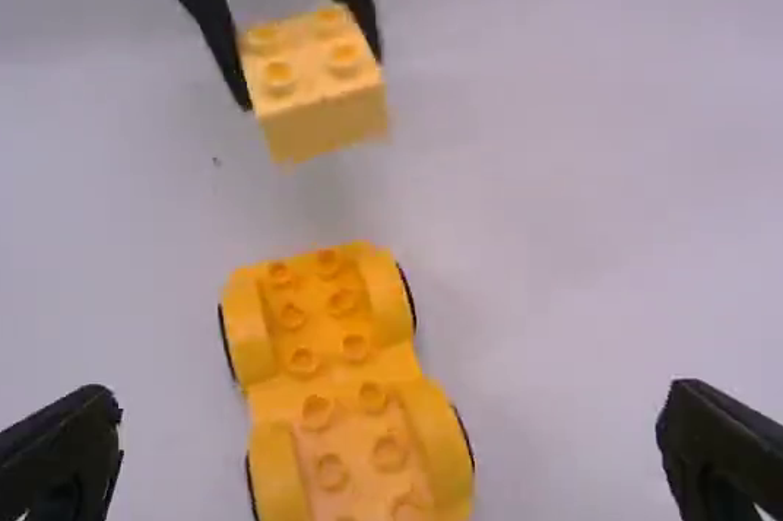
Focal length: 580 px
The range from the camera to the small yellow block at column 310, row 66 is 141 mm.
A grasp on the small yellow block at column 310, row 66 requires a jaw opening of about 31 mm.
